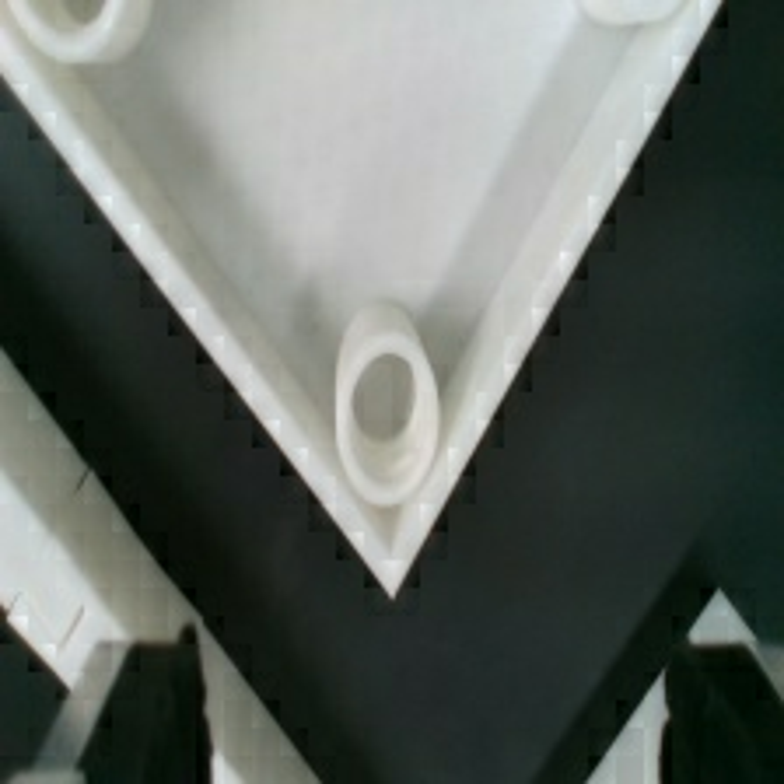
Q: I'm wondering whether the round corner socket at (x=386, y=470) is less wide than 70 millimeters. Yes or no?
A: Yes
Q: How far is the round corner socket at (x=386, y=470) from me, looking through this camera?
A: About 18.5 centimeters
